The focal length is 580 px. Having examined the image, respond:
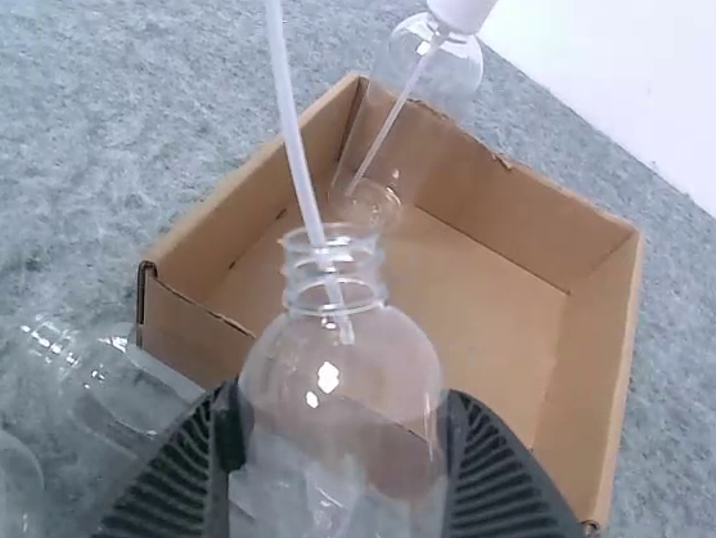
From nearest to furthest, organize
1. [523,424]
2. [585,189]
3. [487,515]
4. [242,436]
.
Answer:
1. [487,515]
2. [242,436]
3. [523,424]
4. [585,189]

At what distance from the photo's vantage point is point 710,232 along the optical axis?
420 mm

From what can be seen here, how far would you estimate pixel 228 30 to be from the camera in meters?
0.361

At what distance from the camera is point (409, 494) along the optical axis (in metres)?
0.123

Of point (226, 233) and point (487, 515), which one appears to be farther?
point (226, 233)

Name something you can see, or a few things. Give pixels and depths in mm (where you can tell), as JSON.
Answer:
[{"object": "cardboard box", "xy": [518, 299], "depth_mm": 323}, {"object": "clear bottle", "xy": [334, 363]}]

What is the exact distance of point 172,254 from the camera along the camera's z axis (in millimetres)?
206

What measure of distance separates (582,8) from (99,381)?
418 millimetres

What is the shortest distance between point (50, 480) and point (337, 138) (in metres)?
0.210

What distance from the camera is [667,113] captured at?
43.3 centimetres

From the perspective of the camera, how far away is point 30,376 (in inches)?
7.85

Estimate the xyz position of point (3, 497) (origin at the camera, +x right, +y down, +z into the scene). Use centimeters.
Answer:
(-10.9, 7.0, 17.5)

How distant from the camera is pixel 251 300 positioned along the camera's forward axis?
0.268m

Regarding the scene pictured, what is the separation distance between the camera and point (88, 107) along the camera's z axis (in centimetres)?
28.6

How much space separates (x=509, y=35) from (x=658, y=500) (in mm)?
365

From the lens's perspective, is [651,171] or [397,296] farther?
[651,171]

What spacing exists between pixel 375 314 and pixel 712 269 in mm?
348

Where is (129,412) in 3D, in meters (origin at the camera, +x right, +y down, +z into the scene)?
(-0.082, 0.051, 0.205)
